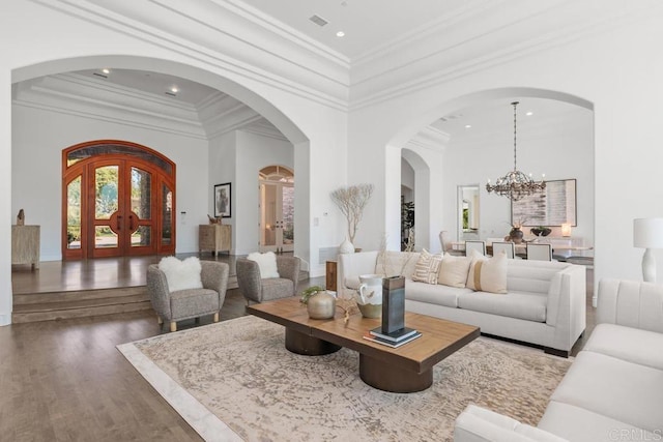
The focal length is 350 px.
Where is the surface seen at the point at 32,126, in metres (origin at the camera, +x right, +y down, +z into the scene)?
(-6.40, -2.02, 7.51)

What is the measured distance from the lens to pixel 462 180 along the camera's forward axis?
11.1 metres

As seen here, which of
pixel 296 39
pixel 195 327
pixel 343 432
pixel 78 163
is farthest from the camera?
pixel 78 163

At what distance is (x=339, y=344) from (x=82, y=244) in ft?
26.9

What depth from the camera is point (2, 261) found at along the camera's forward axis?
4039 millimetres

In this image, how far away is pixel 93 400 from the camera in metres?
2.46

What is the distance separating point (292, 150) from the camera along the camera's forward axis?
1078 cm

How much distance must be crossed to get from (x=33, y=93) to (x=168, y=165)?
3.06 meters

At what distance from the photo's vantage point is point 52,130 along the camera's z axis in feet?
25.4

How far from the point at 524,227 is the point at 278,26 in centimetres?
830

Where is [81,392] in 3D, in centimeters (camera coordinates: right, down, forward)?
(-183, 126, 256)

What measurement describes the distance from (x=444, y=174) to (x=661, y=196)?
7120mm

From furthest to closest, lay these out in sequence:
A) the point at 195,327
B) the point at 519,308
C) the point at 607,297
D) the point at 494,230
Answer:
the point at 494,230 → the point at 195,327 → the point at 519,308 → the point at 607,297

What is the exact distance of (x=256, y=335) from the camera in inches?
149

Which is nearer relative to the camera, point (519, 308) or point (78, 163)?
point (519, 308)

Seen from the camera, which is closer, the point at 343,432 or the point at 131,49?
the point at 343,432

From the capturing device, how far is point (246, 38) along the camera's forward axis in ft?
18.9

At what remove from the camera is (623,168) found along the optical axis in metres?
4.71

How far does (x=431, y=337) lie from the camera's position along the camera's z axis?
262 centimetres

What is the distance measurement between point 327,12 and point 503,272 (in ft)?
15.2

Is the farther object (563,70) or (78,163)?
(78,163)

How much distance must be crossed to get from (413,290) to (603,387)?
2.63 m

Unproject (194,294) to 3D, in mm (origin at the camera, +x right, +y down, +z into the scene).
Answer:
(-1623, 870, 4145)
